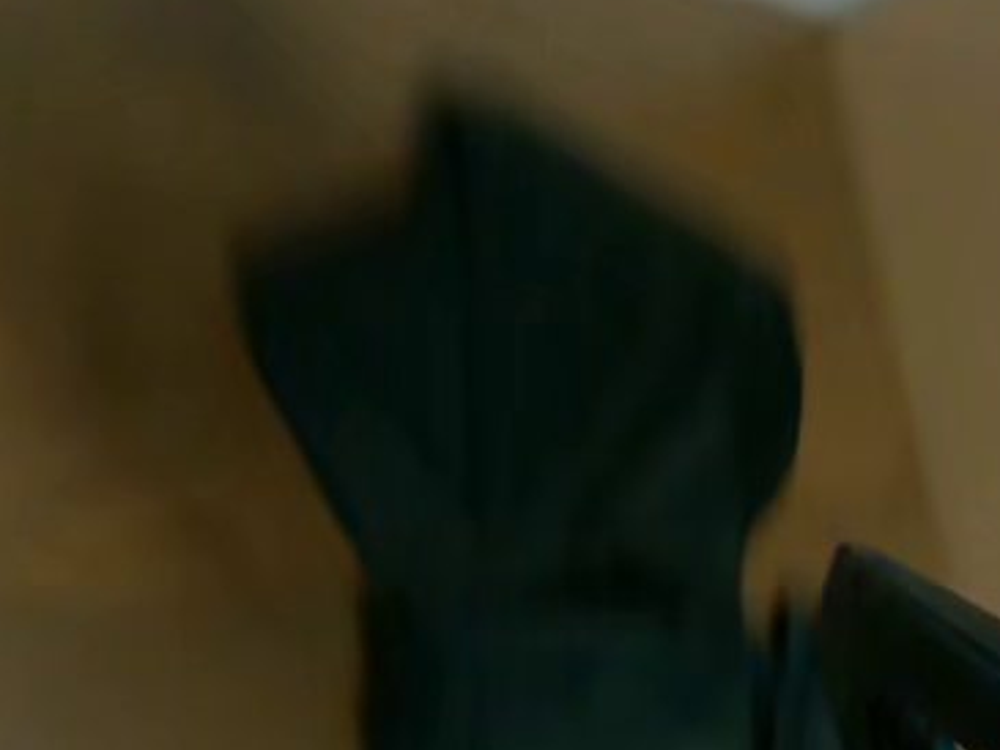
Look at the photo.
How close are the fingertips to the black garment located at x=527, y=354, distance-wise, in cm? Tell me briefly.
The distance from the fingertips to the black garment located at x=527, y=354 is 30.6 cm.
